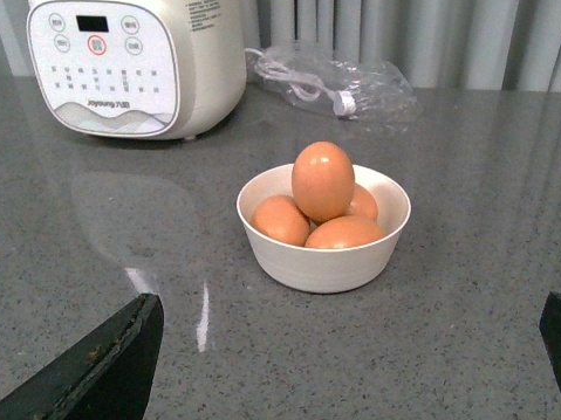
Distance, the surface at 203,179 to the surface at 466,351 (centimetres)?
Just about 28.6 cm.
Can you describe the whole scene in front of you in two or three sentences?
A white bowl of brown eggs sits on a dark, speckled grey surface, with one egg resting on top of the others. Behind it are a white kitchen appliance with a control panel and a clear plastic bag holding a white cable with a plug. The dark tips of your gripper show at the lower left and right edges.
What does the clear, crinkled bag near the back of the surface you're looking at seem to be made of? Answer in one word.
Plastic
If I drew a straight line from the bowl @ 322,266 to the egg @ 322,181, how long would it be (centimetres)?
It comes to 5.5 cm.
